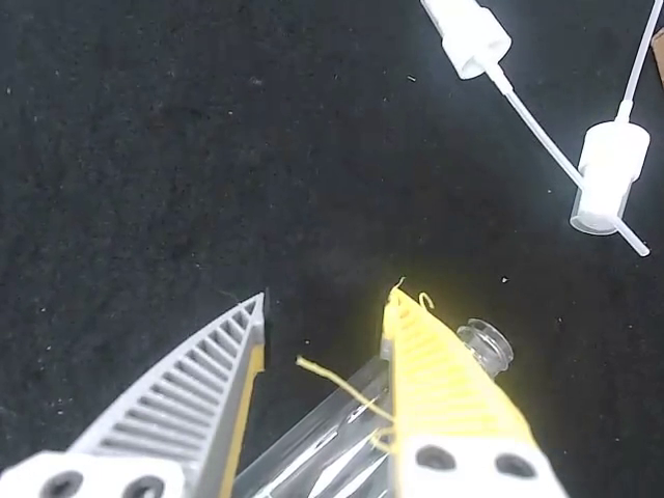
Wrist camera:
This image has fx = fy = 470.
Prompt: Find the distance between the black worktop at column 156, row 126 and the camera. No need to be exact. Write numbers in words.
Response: Nineteen centimetres

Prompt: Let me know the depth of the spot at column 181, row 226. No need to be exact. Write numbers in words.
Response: Eighteen centimetres

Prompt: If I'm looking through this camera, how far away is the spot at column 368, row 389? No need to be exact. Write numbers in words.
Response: Sixteen centimetres

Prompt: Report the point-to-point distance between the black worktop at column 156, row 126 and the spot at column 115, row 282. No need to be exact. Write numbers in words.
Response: Six centimetres

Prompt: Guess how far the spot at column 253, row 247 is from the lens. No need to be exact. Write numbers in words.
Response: Eighteen centimetres

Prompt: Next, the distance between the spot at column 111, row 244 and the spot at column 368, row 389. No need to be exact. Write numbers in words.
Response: Ten centimetres

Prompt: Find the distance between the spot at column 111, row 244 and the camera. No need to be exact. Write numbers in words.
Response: Seventeen centimetres

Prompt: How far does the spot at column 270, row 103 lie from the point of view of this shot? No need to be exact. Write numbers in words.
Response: Twenty centimetres

